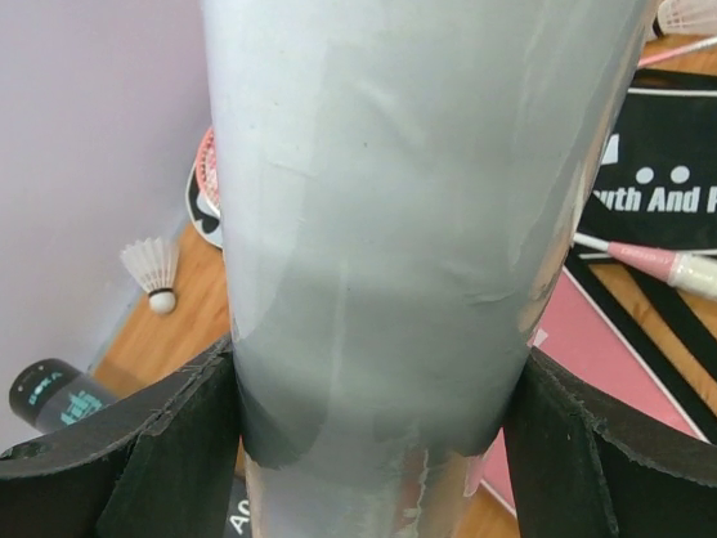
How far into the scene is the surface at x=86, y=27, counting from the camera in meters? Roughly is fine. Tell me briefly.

0.56 m, roughly.

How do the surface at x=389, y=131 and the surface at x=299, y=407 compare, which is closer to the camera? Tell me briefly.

Going with the surface at x=389, y=131.

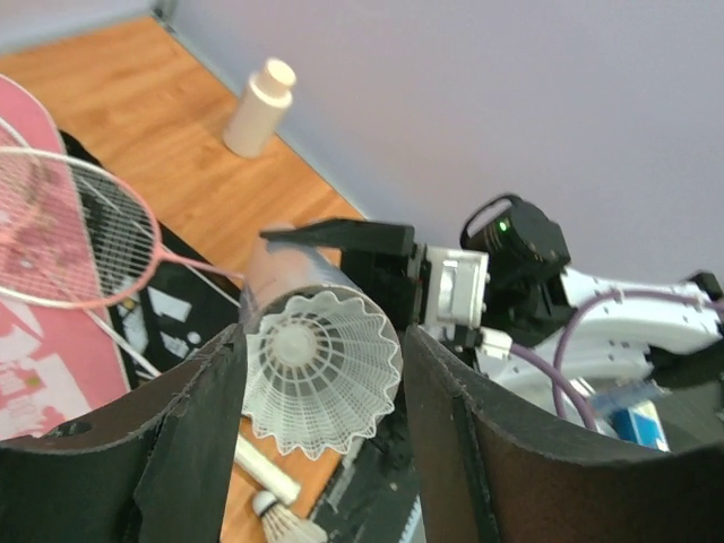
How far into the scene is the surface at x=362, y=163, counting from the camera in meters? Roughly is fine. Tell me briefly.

0.92 m, roughly.

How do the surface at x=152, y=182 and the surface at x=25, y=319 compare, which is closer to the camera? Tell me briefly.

Going with the surface at x=25, y=319.

